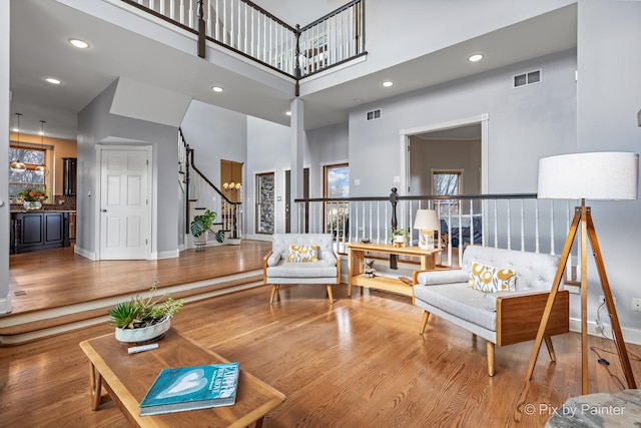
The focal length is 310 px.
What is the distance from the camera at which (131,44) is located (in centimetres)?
356

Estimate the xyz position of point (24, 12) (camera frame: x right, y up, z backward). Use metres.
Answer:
(-2.91, 1.98, -3.00)

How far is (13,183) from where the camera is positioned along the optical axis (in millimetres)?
7559

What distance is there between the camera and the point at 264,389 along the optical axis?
1.27 meters

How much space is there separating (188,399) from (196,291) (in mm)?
2930

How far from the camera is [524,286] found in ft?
8.18

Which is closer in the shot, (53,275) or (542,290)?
(542,290)

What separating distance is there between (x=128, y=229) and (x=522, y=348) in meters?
5.98

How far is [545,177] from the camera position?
193cm

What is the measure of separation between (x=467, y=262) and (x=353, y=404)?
71.0 inches

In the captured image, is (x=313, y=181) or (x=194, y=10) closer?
(x=194, y=10)

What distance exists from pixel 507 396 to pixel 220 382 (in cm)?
172

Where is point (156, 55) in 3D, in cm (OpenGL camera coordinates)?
(-206, 199, -384)

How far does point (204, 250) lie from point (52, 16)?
4655 millimetres

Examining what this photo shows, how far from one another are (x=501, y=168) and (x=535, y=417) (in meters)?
3.48

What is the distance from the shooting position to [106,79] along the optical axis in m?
4.61

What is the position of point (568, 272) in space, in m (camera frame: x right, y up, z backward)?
(2.58, -0.61, -3.18)

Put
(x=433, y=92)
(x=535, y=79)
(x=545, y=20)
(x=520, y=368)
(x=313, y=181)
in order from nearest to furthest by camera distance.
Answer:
(x=520, y=368) < (x=545, y=20) < (x=535, y=79) < (x=433, y=92) < (x=313, y=181)

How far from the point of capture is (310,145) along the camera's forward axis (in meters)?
7.81

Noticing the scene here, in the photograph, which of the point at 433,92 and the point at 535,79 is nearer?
the point at 535,79

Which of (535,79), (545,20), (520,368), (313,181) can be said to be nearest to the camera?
(520,368)

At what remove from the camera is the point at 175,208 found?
584 centimetres

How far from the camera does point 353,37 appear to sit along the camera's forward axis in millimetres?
4887
